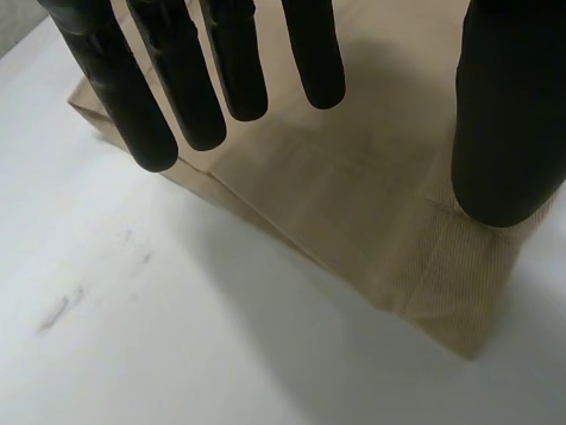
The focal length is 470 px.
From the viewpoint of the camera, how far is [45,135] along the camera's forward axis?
35.7 cm

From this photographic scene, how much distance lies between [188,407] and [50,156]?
23.9 cm

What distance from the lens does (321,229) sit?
166 mm

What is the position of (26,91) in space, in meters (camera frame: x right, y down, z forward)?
(-0.249, -0.118, 0.459)

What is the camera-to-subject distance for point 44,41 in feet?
1.82

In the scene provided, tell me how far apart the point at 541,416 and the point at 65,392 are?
168mm

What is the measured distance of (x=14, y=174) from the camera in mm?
341

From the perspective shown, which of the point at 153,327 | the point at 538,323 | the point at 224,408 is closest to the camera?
the point at 538,323

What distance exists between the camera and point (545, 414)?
0.11 m

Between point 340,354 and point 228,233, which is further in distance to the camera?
point 228,233

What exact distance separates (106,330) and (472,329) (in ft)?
0.47

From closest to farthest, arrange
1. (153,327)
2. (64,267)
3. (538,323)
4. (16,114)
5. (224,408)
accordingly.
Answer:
(538,323) < (224,408) < (153,327) < (64,267) < (16,114)

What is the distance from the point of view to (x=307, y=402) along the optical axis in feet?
0.46

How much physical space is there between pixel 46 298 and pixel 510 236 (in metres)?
0.21

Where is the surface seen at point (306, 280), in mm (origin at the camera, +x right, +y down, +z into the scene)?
(8, 23, 162)

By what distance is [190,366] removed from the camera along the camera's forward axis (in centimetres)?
16.5

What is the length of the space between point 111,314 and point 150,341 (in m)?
0.03

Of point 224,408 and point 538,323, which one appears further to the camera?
point 224,408

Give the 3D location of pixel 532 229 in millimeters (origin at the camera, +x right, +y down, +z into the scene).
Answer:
(74, 5, 135)

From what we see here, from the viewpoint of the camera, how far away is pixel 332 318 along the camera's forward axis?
150 mm

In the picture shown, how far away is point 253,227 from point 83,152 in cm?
17.2

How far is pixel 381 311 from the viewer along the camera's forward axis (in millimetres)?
144

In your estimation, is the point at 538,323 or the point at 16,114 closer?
the point at 538,323
